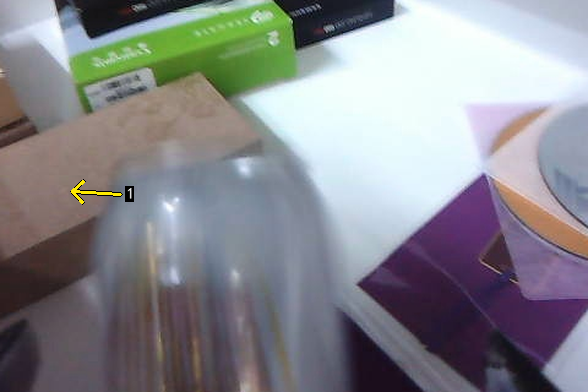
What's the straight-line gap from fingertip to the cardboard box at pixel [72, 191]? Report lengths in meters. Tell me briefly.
approx 0.217 meters
